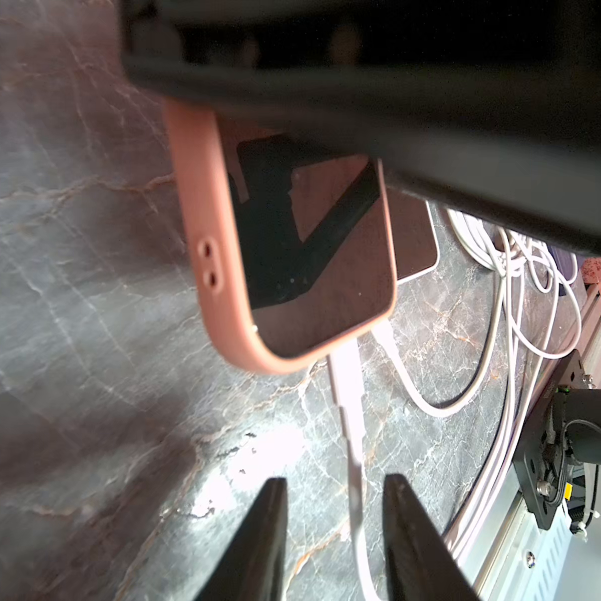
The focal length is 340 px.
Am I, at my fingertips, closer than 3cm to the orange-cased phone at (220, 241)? No.
